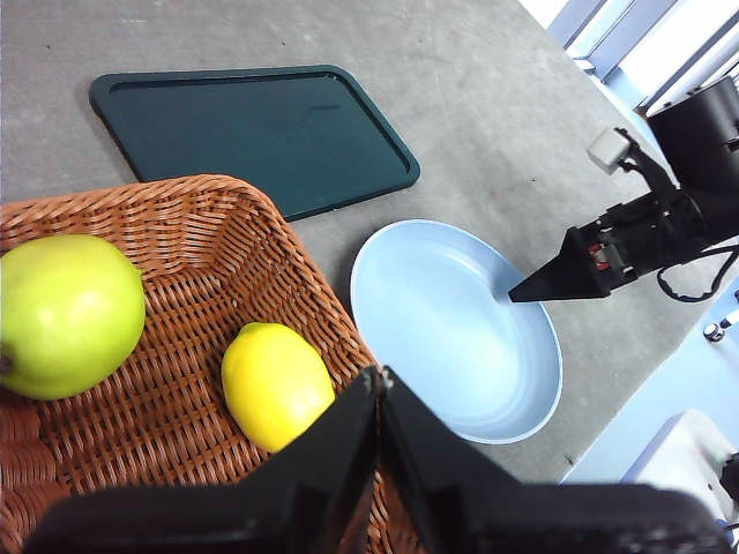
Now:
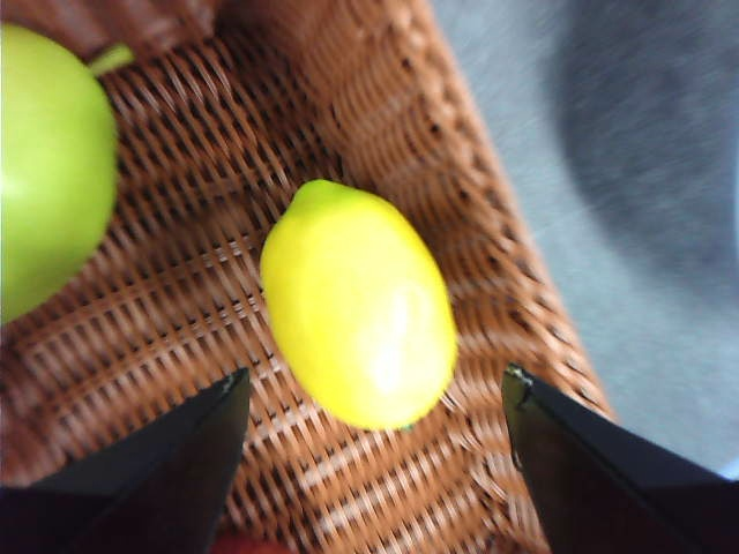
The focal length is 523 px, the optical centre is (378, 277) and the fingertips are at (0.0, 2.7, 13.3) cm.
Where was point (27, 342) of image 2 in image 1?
[55, 435]
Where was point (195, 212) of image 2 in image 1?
[172, 357]
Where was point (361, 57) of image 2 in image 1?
[270, 271]
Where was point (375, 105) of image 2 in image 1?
[278, 293]
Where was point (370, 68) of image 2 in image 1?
[274, 276]
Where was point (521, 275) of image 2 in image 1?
[365, 358]
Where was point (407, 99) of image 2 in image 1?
[295, 286]
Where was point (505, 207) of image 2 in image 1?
[350, 327]
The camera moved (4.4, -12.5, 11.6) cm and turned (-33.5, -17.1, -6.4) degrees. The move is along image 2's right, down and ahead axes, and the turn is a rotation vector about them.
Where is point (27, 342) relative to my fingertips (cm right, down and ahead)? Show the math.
Same point in image 1: (55, 435)
Lens distortion: small
With the camera's turn undone = (55, 435) rotated by (33.5, 17.1, 6.4) degrees = (244, 93)
Parallax in y = 93 - 342 = -249 px
Pixels from centre = 93 - 277 = -184 px
Depth = (focal length · move down - pixels from centre · move ahead) / parallax = (523 · (-12.5) - (-184) · 11.6) / (-249) = (-6537.5 - (-2134.4)) / (-249) = -4403.1 / (-249) = 17.7 cm
Right of the camera = (x - centre x) · depth / focal length = (27 - 378) · 17.7 / 523 = -11.9 cm
Down from the camera = (y - centre y) · depth / focal length = (342 - 277) · 17.7 / 523 = 2.2 cm
Offset = (right, down, depth) - fingertips = (-11.9, 2.2, 17.7) - (0.0, 2.7, 13.3) = (-11.9, -0.5, 4.4) cm
Between the fingers? no
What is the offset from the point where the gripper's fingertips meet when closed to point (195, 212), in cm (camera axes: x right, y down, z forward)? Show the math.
Same point in image 1: (172, 357)
Lens distortion: small
With the camera's turn undone = (172, 357) rotated by (33.5, 17.1, 6.4) degrees = (341, 23)
Parallax in y = 23 - 212 = -189 px
Pixels from centre = 23 - 277 = -254 px
Depth = (focal length · move down - pixels from centre · move ahead) / parallax = (523 · (-12.5) - (-254) · 11.6) / (-189) = (-6537.5 - (-2946.4)) / (-189) = -3591.1 / (-189) = 19.0 cm
Right of the camera = (x - centre x) · depth / focal length = (195 - 378) · 19.0 / 523 = -6.6 cm
Down from the camera = (y - centre y) · depth / focal length = (212 - 277) · 19.0 / 523 = -2.4 cm
Offset = (right, down, depth) - fingertips = (-6.6, -2.4, 19.0) - (0.0, 2.7, 13.3) = (-6.6, -5.1, 5.7) cm
Between the fingers? no
